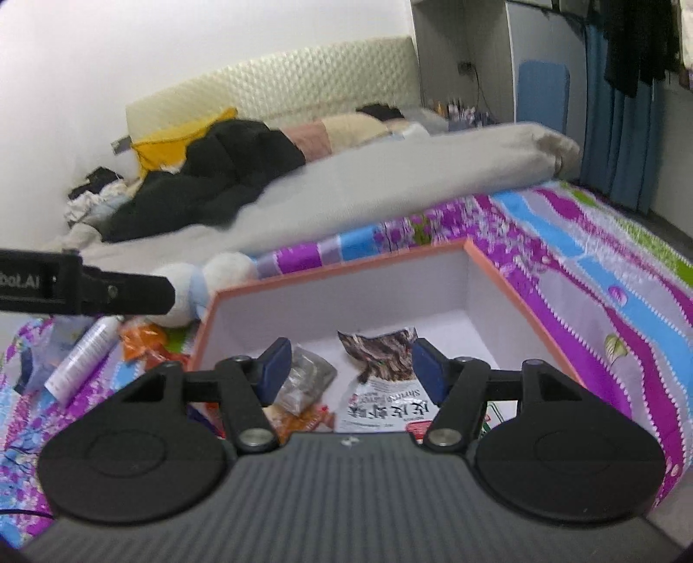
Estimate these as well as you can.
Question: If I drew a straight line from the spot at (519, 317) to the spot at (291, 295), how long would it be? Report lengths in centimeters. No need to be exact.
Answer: 27 cm

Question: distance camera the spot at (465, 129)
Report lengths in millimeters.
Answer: 1150 mm

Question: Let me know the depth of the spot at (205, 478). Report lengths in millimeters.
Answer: 41 mm

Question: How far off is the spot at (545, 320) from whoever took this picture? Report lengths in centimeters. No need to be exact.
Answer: 39 cm

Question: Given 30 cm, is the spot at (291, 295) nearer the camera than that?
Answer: no

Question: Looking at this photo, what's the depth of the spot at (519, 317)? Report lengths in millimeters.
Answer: 286 mm

